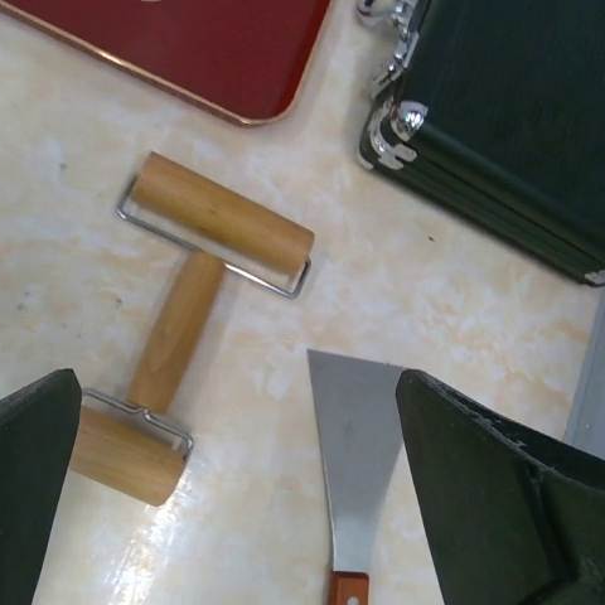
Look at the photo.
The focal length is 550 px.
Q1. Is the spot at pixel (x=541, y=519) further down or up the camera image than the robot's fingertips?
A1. down

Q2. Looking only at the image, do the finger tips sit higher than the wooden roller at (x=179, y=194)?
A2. no

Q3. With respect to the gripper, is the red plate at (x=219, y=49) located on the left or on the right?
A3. left

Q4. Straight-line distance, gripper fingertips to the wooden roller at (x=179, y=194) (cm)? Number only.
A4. 17.5

